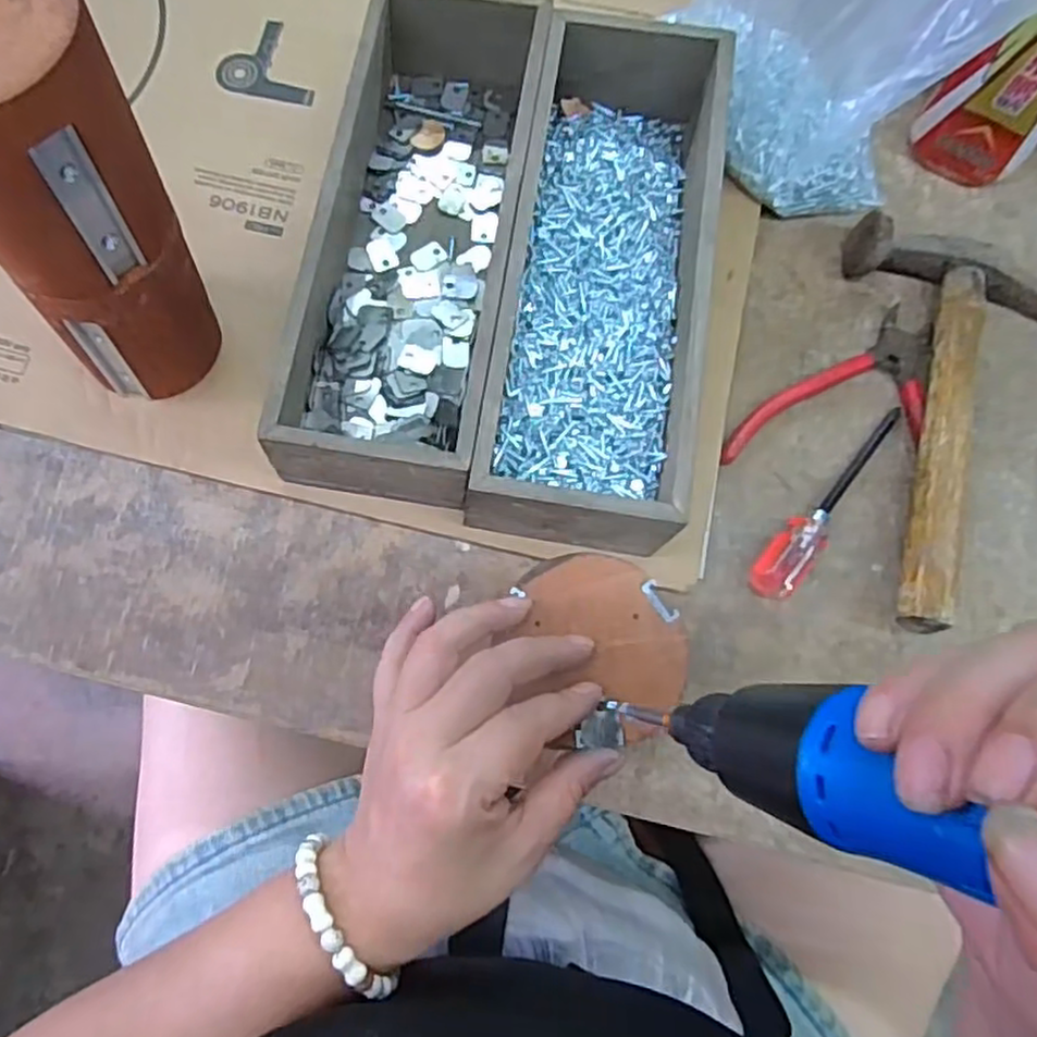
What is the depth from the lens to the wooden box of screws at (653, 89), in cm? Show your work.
Edge pixels: (654, 23), (571, 545)
Actual size across the line of sight ≈ 28.4 cm
Size in the image = sqrt((654 - 571)^2 + (545 - 23)^2) = 529 px
Focal length ≈ 740 px
Depth = focal length * actual size / size in the image = 740 * 28.4 / 529 = 39.7 cm
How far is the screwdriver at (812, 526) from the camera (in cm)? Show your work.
Edge pixels: (890, 410), (764, 597)
Actual size across the line of sight ≈ 12.3 cm
Size in the image = sqrt((890 - 764)^2 + (597 - 410)^2) = 225 px
Depth = focal length * actual size / size in the image = 740 * 12.3 / 225 = 40.5 cm
